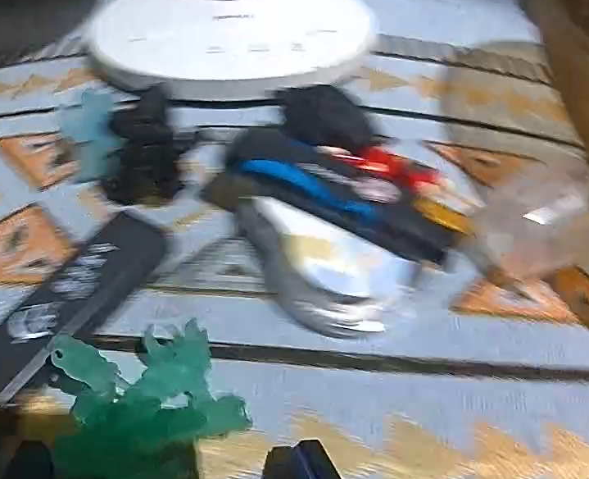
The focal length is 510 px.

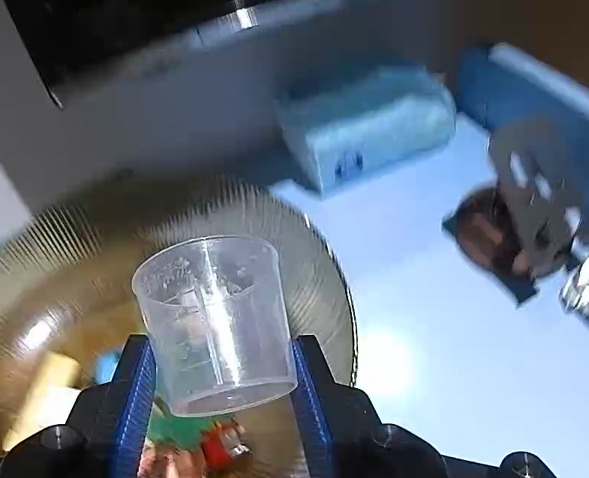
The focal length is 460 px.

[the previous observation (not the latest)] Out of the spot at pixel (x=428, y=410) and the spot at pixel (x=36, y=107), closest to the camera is the spot at pixel (x=428, y=410).
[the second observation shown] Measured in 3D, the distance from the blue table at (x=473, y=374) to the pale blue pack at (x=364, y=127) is 19.6 centimeters.
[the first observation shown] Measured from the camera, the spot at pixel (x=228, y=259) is 16.6 centimeters away.
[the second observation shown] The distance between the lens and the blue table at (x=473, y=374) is 24.9 centimeters.
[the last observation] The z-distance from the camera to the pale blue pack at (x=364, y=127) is 34.6 centimeters.
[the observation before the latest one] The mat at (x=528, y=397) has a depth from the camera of 14.0 centimeters.
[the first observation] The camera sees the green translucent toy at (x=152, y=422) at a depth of 12.5 centimeters.
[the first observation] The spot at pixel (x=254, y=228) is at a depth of 17.0 centimeters.
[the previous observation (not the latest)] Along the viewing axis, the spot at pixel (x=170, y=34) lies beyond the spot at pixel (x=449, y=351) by 9.4 centimeters.
